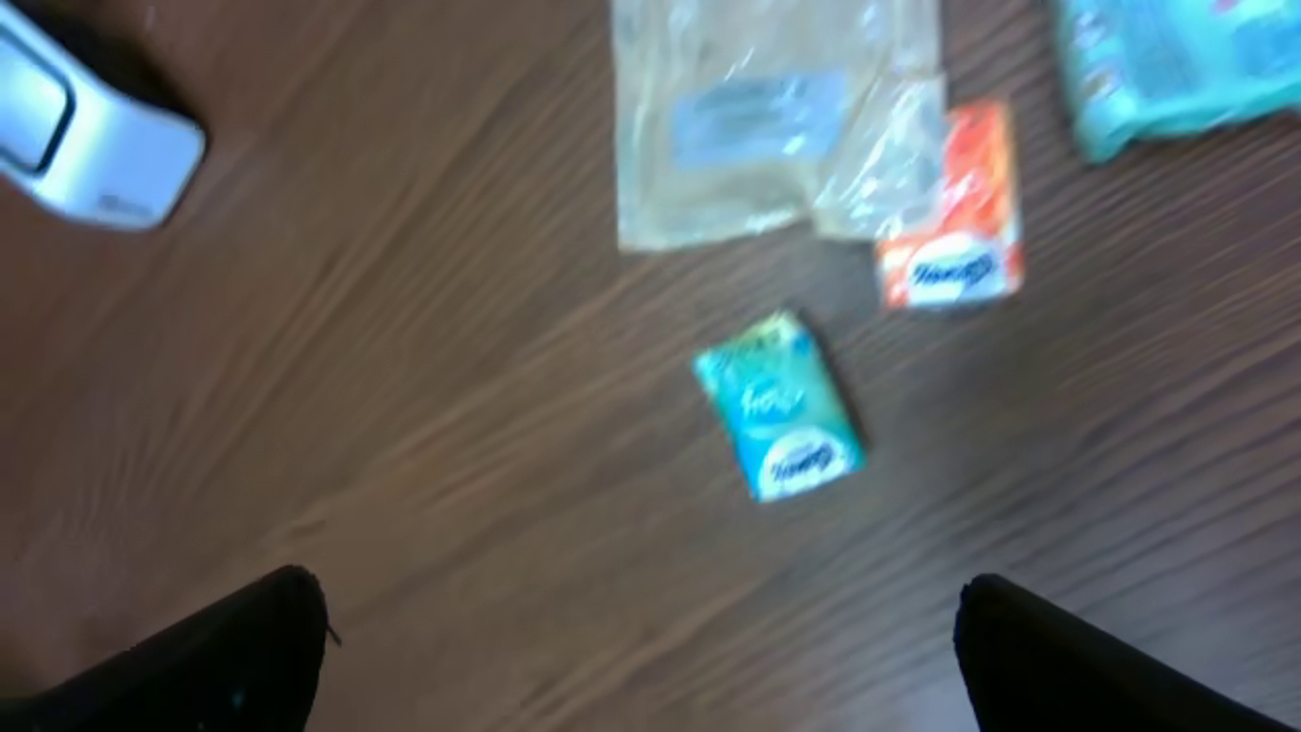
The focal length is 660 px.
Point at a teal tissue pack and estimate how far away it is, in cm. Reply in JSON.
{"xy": [765, 377], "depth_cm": 27.8}
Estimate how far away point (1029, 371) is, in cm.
27.2
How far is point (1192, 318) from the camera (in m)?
0.250
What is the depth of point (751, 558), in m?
0.325
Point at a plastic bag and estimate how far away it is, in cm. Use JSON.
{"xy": [779, 133], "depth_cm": 26.8}
